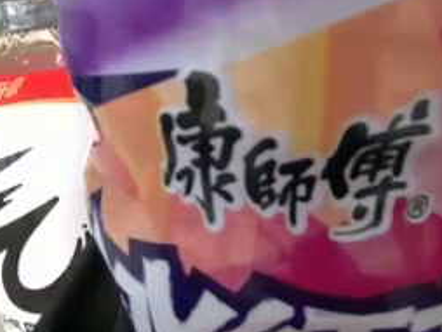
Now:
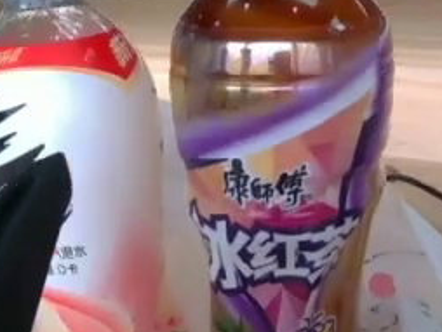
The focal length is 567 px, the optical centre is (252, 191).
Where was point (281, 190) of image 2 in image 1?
moved
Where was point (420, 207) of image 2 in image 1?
out of view
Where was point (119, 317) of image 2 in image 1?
out of view
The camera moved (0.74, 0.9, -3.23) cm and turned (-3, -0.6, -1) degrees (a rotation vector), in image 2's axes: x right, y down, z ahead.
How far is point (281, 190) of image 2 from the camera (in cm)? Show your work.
Same point in image 1: it moved, so can't triangulate
Depth: about 14.6 cm
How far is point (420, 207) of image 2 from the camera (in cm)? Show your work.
Same point in image 1: out of view, so can't triangulate
Depth: about 42.3 cm
